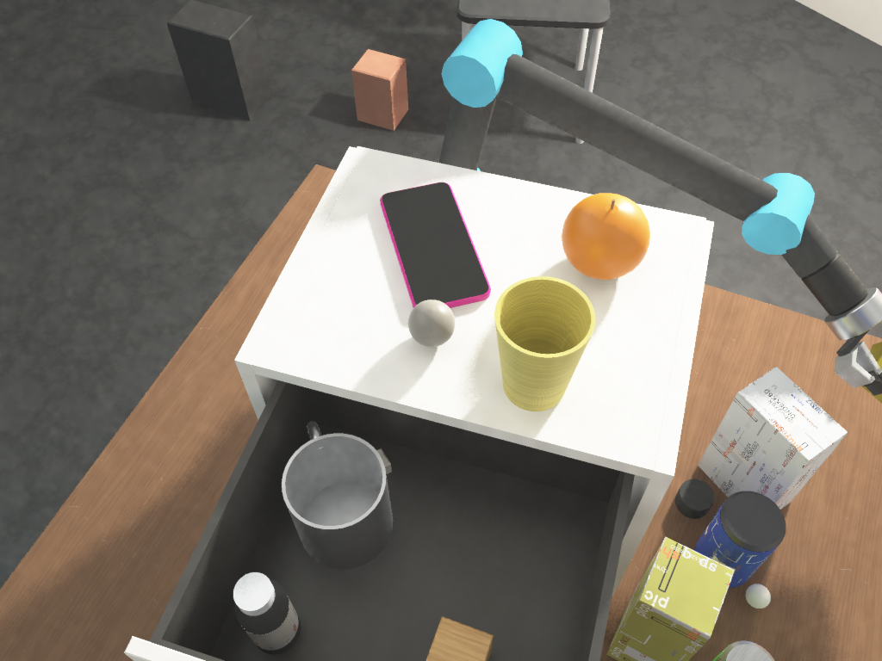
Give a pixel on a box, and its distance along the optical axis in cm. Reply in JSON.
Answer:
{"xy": [672, 607], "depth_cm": 72.5}

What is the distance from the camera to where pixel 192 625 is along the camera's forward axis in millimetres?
658

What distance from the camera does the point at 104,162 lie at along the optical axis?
267.7 centimetres

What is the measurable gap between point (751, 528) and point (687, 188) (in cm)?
35.8

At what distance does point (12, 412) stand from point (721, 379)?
1.83 m

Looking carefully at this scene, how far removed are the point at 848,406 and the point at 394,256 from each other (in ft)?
2.17

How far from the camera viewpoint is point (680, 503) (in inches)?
37.99

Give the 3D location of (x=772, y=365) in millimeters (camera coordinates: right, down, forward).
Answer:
(441, 46, 1093)

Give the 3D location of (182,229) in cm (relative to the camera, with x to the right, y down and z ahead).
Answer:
(-78.9, -30.8, 250.3)

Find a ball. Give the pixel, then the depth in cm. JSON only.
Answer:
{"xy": [758, 596], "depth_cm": 89.3}

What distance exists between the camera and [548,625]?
2.373 ft

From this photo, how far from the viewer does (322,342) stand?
0.70 metres

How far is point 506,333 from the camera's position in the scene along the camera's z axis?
0.64 meters

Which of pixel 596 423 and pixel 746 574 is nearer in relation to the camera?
pixel 596 423

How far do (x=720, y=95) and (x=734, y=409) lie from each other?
2.24 m

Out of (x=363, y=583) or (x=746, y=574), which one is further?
(x=746, y=574)

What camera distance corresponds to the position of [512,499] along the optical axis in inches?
31.17

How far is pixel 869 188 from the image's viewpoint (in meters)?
2.57

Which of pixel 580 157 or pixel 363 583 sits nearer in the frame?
pixel 363 583
